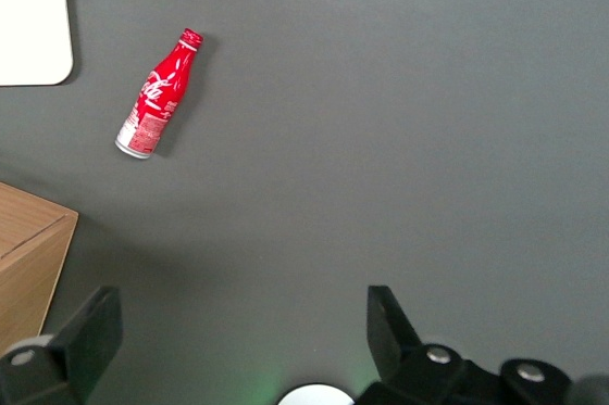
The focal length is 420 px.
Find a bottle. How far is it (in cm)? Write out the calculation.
Position in the image: (163, 90)
Edges: (129, 153), (194, 33)
Span in pixels = √((194 − 129)² + (153 − 33)²) = 136 px
True span ≈ 18.4 cm
Distance = focal length × true span ÷ span in pixels = 420 × 18.4 ÷ 136 = 56.8 cm
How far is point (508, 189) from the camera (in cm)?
61.8
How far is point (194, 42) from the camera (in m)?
0.554
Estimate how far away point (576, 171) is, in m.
0.612
